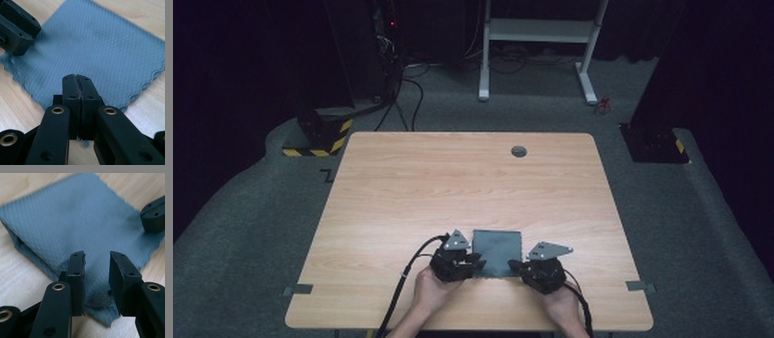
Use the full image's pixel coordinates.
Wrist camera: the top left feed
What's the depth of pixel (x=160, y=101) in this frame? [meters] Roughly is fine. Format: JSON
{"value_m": 0.13}
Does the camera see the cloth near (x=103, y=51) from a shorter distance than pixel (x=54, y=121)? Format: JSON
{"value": false}
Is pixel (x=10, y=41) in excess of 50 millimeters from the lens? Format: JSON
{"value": true}
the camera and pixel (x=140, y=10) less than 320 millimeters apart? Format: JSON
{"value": true}
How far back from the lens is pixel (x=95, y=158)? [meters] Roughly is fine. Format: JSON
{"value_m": 0.10}
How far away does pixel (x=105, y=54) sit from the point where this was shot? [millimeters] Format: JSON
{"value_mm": 149}
